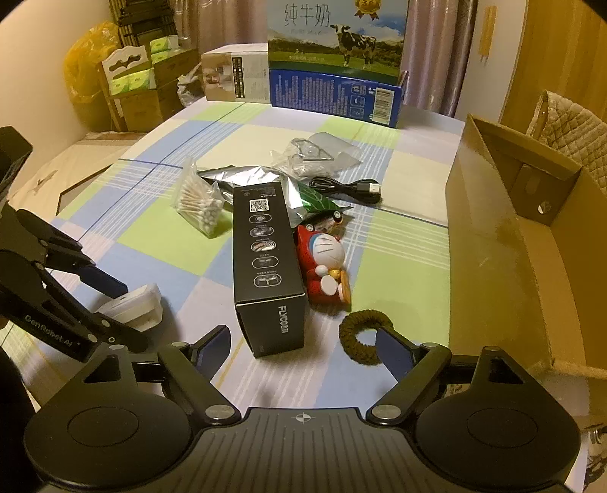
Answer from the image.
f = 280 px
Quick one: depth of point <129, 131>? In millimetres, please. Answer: 1125 mm
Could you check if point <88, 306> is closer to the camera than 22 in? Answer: yes
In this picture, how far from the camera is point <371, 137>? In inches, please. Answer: 18.6 in
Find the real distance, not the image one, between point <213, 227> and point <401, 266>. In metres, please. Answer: 0.208 m
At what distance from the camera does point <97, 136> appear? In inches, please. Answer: 46.1 in
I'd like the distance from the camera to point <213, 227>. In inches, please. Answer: 12.0 in
